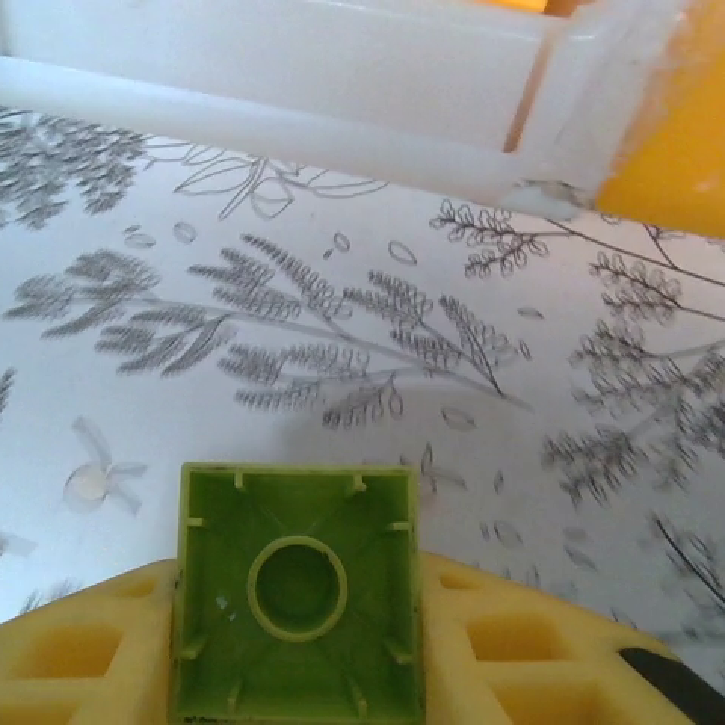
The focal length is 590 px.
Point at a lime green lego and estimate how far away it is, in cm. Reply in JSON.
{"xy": [299, 630], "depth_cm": 7.6}
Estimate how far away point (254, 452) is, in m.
0.12
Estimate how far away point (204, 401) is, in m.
0.12
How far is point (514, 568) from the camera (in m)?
0.11
